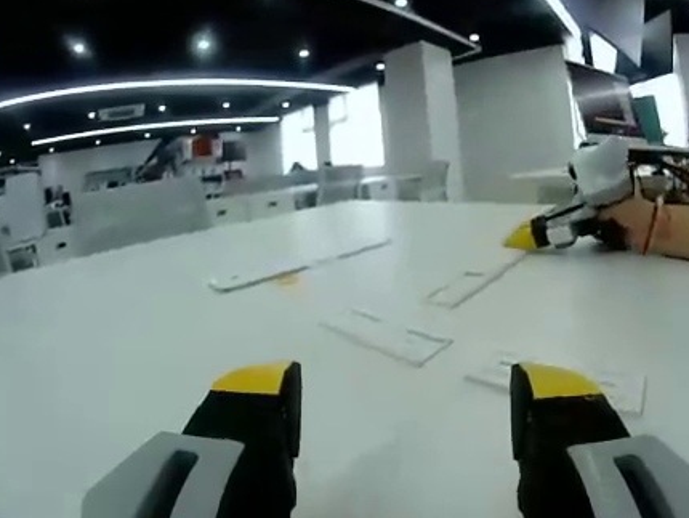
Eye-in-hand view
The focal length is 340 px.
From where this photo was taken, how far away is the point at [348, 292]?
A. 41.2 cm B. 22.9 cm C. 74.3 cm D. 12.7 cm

A

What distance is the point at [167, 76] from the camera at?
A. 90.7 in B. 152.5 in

B

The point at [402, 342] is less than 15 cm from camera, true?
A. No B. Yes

A

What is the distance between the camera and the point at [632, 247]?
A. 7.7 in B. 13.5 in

B

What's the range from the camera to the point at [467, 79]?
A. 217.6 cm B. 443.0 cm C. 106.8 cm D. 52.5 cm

B

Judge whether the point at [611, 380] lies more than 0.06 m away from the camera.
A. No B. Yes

B

